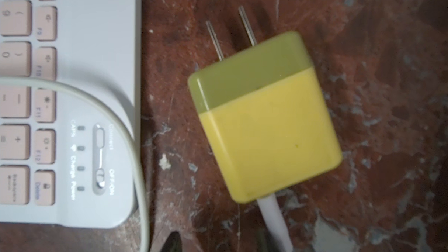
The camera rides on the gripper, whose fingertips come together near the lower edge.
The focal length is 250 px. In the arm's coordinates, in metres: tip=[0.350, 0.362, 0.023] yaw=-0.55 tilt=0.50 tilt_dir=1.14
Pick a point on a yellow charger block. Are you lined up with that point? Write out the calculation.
Yellow charger block: pixel (256, 95)
Spot straight below the gripper: (220, 226)
Offset right in the image ≈ 0.013 m
Offset up in the image ≈ 0.053 m
Image right, in the arm's axes = (cos(yaw), sin(yaw)) = (cos(-0.55), sin(-0.55)) = (0.853, -0.523)
Image up, in the arm's axes = (-sin(yaw), cos(yaw)) = (0.523, 0.853)
Move = offset right × image right + offset up × image up = 0.013 × (0.853, -0.523) + 0.053 × (0.523, 0.853) = (0.039, 0.038) m
Goal = tip + move = (0.350, 0.362) + (0.039, 0.038) = (0.389, 0.400) m
Length of the move = √(0.039² + 0.038²) = 0.054 m
Lined up (within 0.02 m)? 0.054 ≥ 0.02, so no
